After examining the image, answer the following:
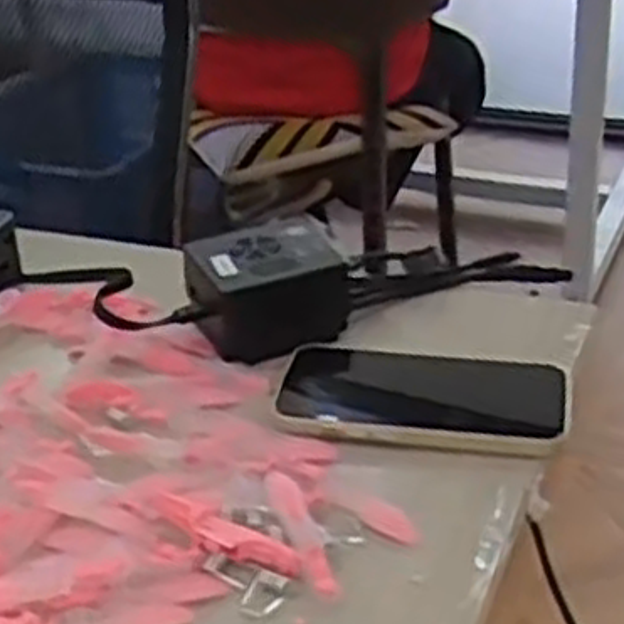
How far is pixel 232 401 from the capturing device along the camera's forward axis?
583 mm

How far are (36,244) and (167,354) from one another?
18.2 cm

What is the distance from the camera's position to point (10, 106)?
184.0cm

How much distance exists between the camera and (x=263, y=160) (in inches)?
61.30

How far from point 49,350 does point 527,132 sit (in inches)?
89.30

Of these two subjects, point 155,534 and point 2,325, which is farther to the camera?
point 2,325

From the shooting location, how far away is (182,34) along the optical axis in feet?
3.539

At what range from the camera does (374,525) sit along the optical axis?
1.662ft

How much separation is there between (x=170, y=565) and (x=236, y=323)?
168 millimetres

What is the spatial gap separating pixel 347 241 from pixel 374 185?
476mm

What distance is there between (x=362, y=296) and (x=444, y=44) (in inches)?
48.28

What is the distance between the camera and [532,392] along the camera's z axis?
23.06 inches

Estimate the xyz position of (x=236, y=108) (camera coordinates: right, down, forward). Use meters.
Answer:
(-0.110, -0.296, 1.662)

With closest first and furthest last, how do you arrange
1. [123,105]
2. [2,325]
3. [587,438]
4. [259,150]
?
[2,325] < [259,150] < [587,438] < [123,105]

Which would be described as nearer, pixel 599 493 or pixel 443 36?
pixel 599 493

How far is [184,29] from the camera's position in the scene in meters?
1.079

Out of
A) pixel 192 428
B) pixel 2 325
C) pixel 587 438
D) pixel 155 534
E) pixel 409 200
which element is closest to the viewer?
pixel 155 534

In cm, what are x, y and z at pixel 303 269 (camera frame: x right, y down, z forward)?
(-0.5, -2.3, 62.2)

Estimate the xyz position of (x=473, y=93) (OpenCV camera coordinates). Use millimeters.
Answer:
(273, -371, 1954)

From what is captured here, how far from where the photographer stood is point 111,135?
2.192m

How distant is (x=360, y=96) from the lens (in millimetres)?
1638

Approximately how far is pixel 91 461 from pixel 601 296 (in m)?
1.801
